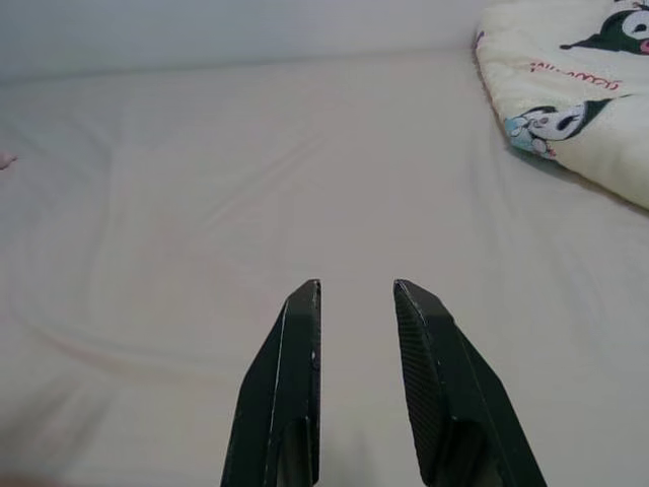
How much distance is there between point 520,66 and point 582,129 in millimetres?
261

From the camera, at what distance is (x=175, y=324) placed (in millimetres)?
496

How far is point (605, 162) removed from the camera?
20.03 inches

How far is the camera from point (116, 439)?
0.416 m

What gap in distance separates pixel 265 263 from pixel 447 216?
0.822 feet

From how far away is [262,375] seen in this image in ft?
0.245

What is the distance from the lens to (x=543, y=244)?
501 millimetres

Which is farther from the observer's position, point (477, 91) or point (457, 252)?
point (477, 91)

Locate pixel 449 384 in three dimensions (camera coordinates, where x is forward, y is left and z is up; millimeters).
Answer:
(72, -22, -25)

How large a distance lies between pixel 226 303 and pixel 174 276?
9.4 centimetres

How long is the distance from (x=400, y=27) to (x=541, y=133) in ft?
1.557

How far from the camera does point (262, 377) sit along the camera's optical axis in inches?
2.92

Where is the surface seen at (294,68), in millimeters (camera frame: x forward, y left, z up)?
(923, 64, 385)

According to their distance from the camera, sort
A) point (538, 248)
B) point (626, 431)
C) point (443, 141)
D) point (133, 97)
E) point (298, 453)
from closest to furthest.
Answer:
1. point (298, 453)
2. point (626, 431)
3. point (538, 248)
4. point (443, 141)
5. point (133, 97)

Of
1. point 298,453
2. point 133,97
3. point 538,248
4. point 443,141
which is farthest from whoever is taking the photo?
point 133,97

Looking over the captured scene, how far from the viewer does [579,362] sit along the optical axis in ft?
1.308

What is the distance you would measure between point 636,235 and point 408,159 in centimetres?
31.4

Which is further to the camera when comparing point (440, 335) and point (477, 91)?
point (477, 91)

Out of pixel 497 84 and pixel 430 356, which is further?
pixel 497 84

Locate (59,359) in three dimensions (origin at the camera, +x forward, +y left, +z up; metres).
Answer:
(0.484, 0.309, -0.139)

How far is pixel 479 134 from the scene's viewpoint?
0.672 meters

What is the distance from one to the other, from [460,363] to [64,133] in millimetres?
1009

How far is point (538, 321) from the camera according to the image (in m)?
0.434
